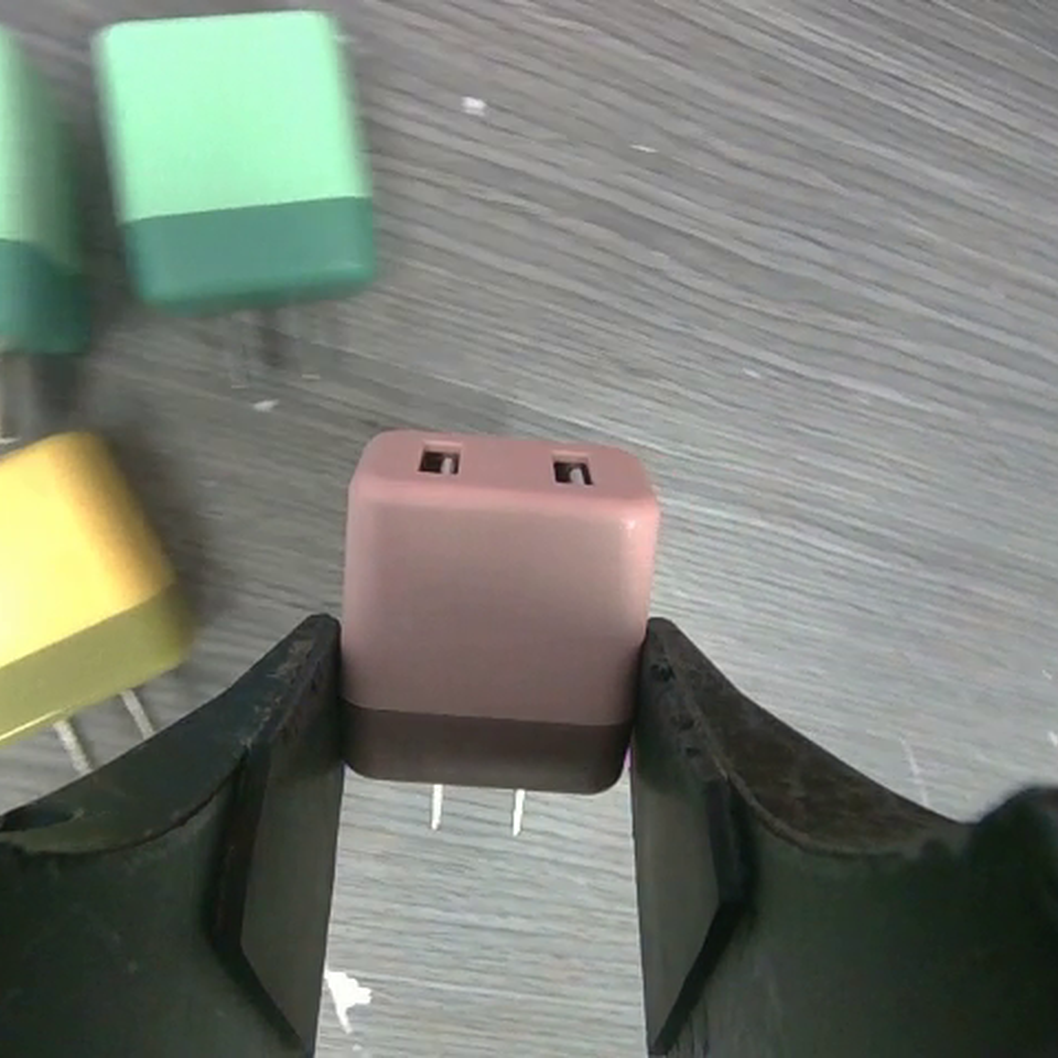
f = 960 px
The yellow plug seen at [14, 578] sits 157 millimeters from the camera.
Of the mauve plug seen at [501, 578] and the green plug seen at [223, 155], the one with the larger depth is the green plug.
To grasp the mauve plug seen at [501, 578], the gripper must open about 39 millimeters.
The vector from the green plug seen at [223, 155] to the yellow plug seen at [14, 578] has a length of 78 millimeters.
